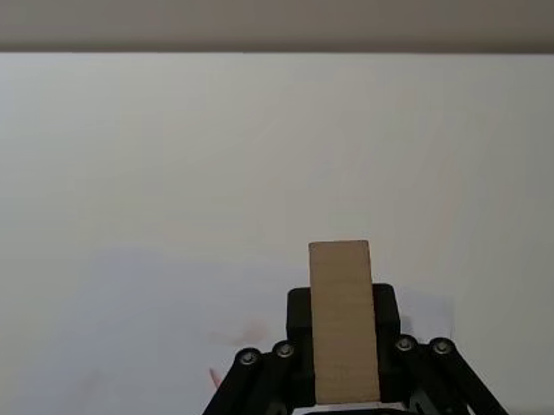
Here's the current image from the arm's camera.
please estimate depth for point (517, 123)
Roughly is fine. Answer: about 0.32 metres
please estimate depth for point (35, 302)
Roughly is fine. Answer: about 0.34 metres
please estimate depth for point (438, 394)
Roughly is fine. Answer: about 0.13 metres
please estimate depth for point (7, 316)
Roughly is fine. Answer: about 0.34 metres
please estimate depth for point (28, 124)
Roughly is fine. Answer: about 0.42 metres
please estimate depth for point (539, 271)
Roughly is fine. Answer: about 0.28 metres
